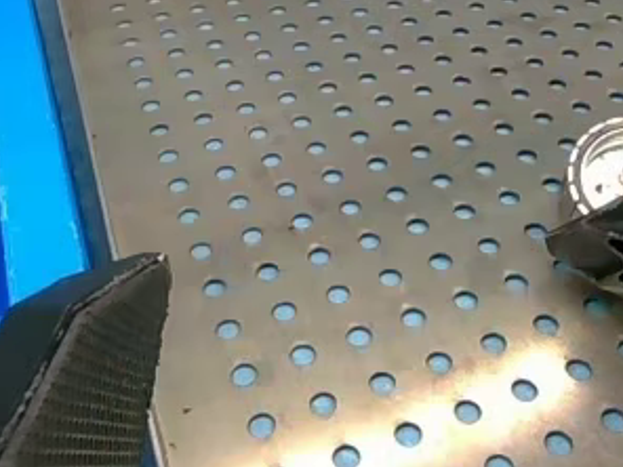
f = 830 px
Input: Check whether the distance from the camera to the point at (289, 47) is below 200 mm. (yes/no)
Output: No
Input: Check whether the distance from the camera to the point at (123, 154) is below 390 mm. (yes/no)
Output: Yes
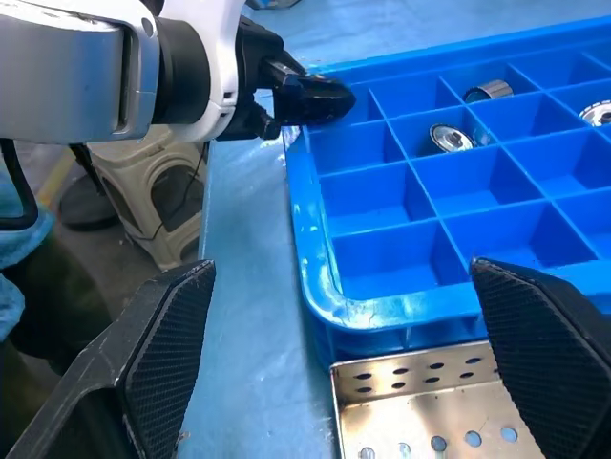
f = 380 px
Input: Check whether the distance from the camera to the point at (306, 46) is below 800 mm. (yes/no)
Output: Yes
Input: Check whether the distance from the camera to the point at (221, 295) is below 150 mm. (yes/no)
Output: No
